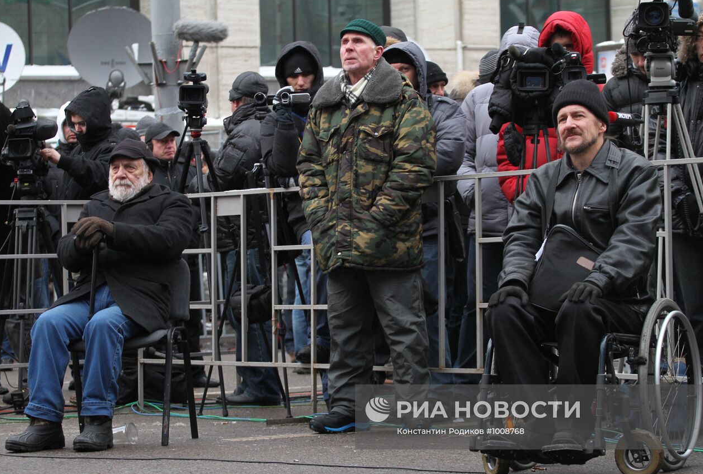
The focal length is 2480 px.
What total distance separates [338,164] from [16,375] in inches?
341

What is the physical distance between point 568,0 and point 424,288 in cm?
2983

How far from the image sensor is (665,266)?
13286 millimetres

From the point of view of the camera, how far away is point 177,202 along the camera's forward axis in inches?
580

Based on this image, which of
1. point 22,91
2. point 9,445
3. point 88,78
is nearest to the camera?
point 9,445

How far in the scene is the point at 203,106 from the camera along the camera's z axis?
671 inches

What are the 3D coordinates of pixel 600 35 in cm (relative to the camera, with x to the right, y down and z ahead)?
(442, -359, 4410)

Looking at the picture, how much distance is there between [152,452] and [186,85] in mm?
4115

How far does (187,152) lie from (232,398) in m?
1.79

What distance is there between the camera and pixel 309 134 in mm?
14362

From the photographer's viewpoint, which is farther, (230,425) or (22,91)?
(22,91)

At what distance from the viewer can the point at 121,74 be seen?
28432 millimetres

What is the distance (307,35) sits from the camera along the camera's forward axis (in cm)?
4095

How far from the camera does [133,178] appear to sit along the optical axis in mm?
14636

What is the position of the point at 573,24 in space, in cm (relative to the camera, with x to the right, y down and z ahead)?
(130, -125, 1453)

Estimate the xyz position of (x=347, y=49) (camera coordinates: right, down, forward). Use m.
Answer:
(-0.03, -1.08, 14.28)

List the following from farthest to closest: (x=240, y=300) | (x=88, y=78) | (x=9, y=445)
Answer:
(x=88, y=78) > (x=240, y=300) > (x=9, y=445)

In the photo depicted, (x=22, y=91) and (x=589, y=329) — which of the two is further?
(x=22, y=91)

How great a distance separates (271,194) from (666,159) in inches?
144

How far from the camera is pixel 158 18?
72.5ft

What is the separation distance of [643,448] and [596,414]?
20.4 inches

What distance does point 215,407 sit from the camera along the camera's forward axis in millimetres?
17326

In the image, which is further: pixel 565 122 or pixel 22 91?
pixel 22 91
